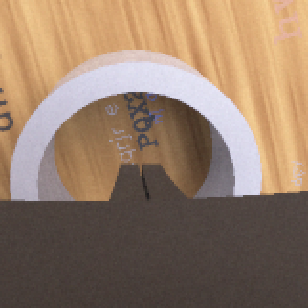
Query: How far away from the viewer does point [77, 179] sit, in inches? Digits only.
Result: 9.1
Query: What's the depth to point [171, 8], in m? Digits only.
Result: 0.211
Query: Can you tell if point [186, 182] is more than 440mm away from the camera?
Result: No
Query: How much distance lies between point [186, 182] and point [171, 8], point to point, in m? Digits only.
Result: 0.084
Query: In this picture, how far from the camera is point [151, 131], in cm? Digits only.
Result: 22.7
